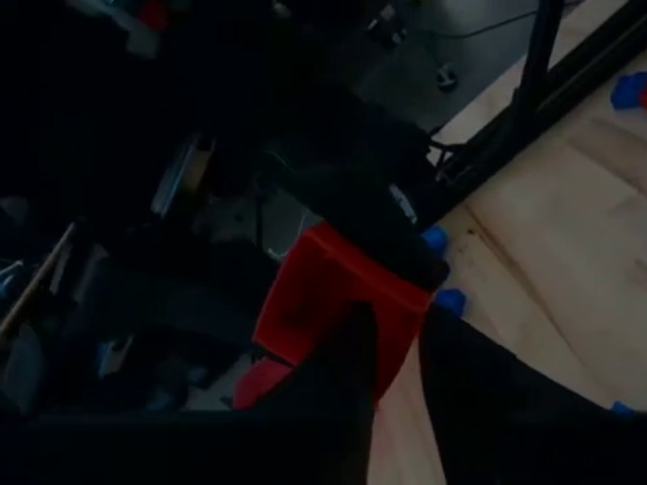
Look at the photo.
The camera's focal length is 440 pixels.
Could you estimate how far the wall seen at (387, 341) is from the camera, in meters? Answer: 0.093 m
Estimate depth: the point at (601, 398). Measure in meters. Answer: 0.311 m
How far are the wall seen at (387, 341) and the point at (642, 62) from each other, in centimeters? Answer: 55.6 cm
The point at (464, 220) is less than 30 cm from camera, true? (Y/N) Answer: N
